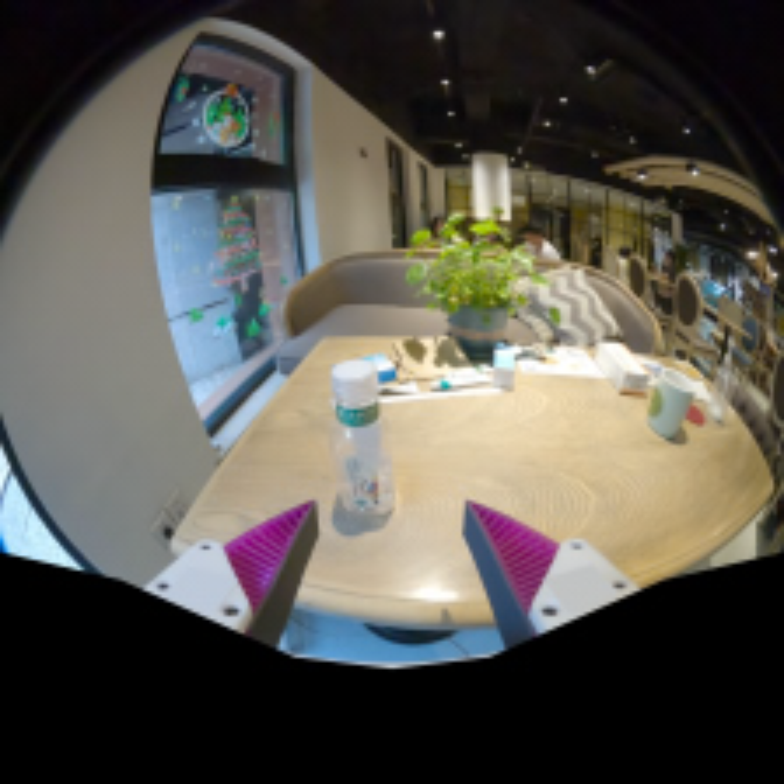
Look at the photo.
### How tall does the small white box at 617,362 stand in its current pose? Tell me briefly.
It's 2.0 in tall.

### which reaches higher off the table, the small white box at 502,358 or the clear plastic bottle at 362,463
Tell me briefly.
The clear plastic bottle is taller.

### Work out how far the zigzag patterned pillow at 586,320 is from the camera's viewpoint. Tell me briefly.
I'd say 46.8 in.

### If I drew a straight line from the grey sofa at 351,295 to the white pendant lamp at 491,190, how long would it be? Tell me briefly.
167.7 in

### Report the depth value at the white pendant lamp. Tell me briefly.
164.1 in from the camera.

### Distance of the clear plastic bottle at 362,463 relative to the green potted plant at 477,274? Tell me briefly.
About 17.1 in.

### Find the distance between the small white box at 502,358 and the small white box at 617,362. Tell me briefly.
Approximately 10.3 in.

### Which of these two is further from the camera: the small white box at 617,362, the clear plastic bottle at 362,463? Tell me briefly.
The small white box, it's more distant.

